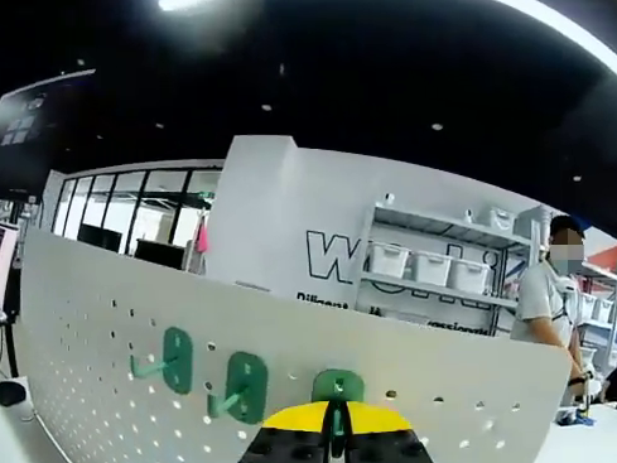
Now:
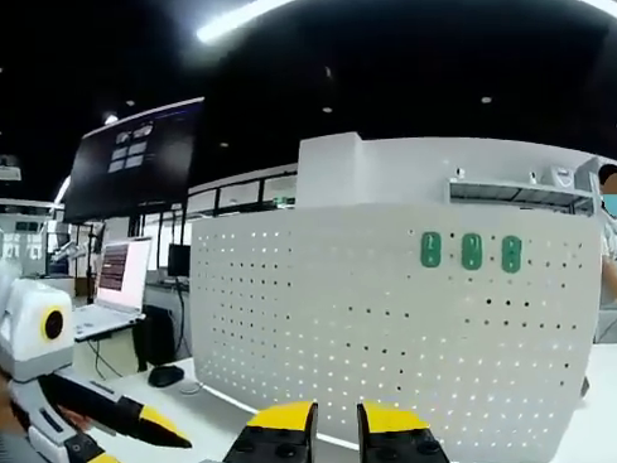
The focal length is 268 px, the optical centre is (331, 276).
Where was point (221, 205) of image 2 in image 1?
[147, 188]
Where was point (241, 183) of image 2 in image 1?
[170, 170]
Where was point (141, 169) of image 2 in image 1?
[21, 148]
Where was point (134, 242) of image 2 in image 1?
[8, 230]
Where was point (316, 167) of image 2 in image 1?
[244, 167]
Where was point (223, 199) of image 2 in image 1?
[151, 183]
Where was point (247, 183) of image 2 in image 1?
[176, 171]
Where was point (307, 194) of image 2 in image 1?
[228, 196]
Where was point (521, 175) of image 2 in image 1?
[456, 211]
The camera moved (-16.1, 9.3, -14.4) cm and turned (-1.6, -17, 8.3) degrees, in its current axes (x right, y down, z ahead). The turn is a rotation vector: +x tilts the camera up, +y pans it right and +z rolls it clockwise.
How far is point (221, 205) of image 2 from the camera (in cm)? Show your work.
Same point in image 1: (147, 188)
Lens distortion: too large to triangulate
Depth by eye ≈ 459.2 cm
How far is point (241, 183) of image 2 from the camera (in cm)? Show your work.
Same point in image 1: (170, 170)
Lens distortion: too large to triangulate
Depth by eye ≈ 432.4 cm
